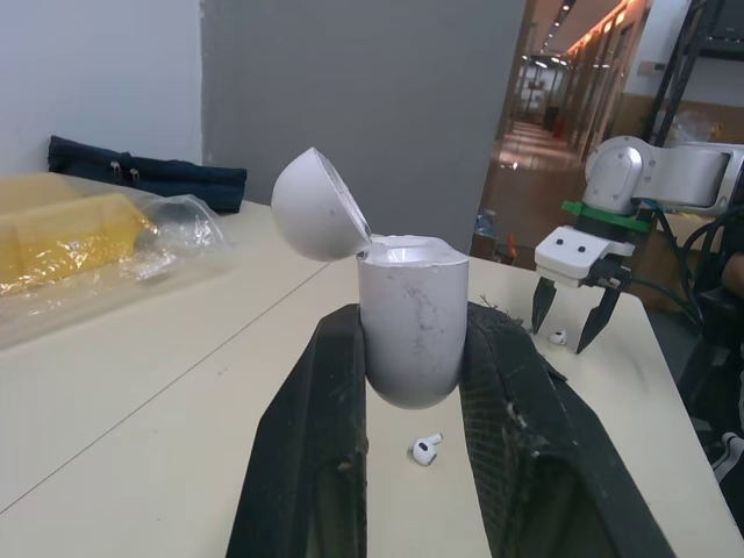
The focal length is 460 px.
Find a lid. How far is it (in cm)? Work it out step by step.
Pixel: (319, 220)
Endpoints: (286, 167), (344, 257)
Span in the image = sqrt((344 - 286)^2 + (257 - 167)^2) = 107 px
Physical span: about 2.0 cm
Distance = focal length * physical span / span in the image = 460 * 2.0 / 107 = 8.6 cm
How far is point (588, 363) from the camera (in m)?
0.41
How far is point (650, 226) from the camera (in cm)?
39.0
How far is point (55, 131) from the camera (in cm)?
65.3
